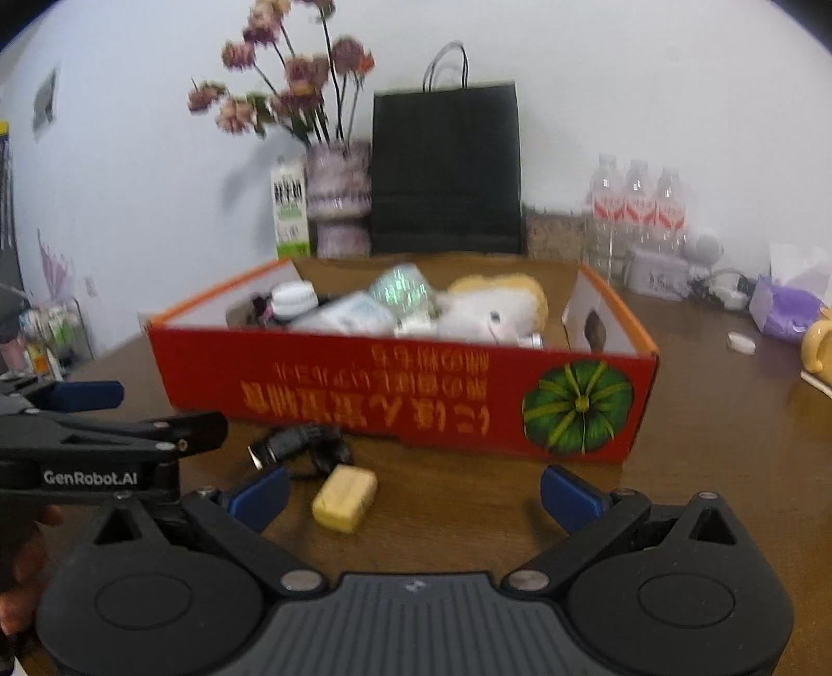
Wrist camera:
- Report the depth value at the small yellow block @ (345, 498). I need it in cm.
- around 17.8 cm
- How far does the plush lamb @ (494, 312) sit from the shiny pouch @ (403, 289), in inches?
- around 3.6 in
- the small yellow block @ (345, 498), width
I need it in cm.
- around 2.6 cm
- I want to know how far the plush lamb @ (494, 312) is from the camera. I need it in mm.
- around 274 mm
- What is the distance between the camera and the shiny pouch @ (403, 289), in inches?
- around 12.9 in
